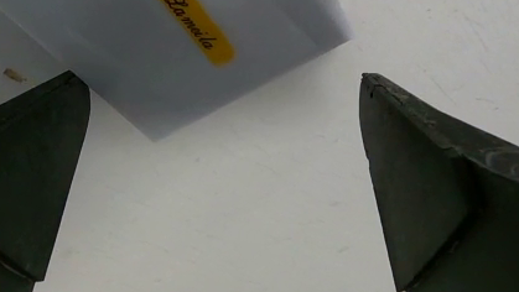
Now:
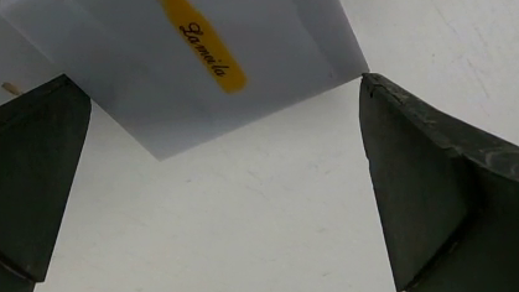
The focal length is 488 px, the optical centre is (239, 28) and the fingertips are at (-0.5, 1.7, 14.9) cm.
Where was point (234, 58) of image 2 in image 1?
[221, 30]
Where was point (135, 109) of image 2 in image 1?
[127, 90]
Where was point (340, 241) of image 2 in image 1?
[354, 214]
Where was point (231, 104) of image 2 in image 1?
[220, 77]
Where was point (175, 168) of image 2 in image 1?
[182, 148]
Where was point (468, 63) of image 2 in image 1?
[464, 17]
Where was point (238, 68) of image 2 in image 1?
[225, 40]
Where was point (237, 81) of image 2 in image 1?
[225, 53]
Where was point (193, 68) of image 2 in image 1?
[181, 42]
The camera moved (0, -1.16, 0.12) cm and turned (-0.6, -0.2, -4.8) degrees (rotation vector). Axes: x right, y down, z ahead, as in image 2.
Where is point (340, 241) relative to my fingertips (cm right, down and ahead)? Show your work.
Same point in image 1: (354, 214)
Lens distortion: small
With the camera's turn undone = (354, 214) rotated by (0.6, 0.2, 4.8) degrees = (340, 217)
Parallax in y = 217 - 241 = -24 px
Pixels from centre = 217 - 28 = 189 px
Depth = (focal length * move down - pixels from centre * move ahead) / parallax = (488 * (-1.16) - 189 * 0.12) / (-24) = (-566.08 - 22.68) / (-24) = -588.76 / (-24) = 24.5 cm
Right of the camera = (x - centre x) * depth / focal length = (340 - 239) * 24.5 / 488 = 5.1 cm
Down from the camera = (y - centre y) * depth / focal length = (241 - 28) * 24.5 / 488 = 10.7 cm
From the fingertips = (right, down, depth) - fingertips = (5.1, 10.7, 24.5) - (-0.5, 1.7, 14.9) = (5.6, 9.0, 9.6) cm
Between the fingers? no
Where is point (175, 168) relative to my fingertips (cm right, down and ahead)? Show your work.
Same point in image 1: (182, 148)
Lens distortion: small
With the camera's turn undone = (182, 148) rotated by (0.6, 0.2, 4.8) degrees = (174, 137)
Parallax in y = 137 - 168 = -31 px
Pixels from centre = 137 - 28 = 109 px
Depth = (focal length * move down - pixels from centre * move ahead) / parallax = (488 * (-1.16) - 109 * 0.12) / (-31) = (-566.08 - 13.08) / (-31) = -579.16 / (-31) = 18.7 cm
Right of the camera = (x - centre x) * depth / focal length = (175 - 239) * 18.7 / 488 = -2.5 cm
Down from the camera = (y - centre y) * depth / focal length = (168 - 28) * 18.7 / 488 = 5.4 cm
From the fingertips = (right, down, depth) - fingertips = (-2.5, 5.4, 18.7) - (-0.5, 1.7, 14.9) = (-2.0, 3.7, 3.8) cm
Between the fingers? no
